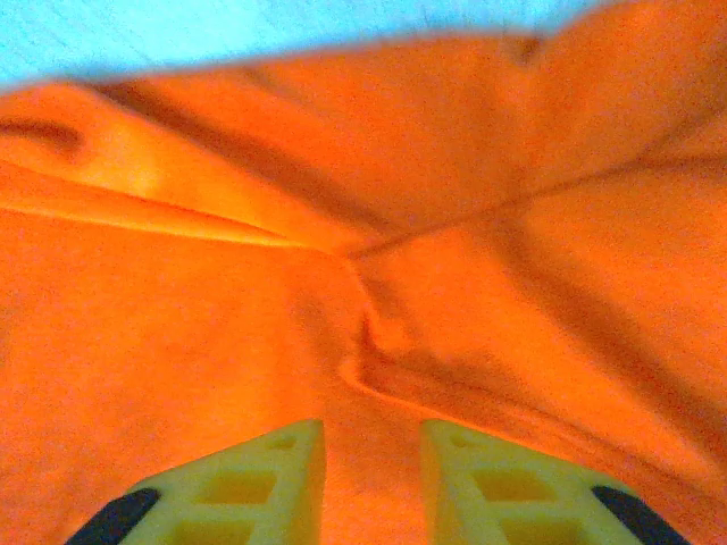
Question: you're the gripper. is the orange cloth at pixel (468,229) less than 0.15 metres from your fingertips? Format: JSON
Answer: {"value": true}

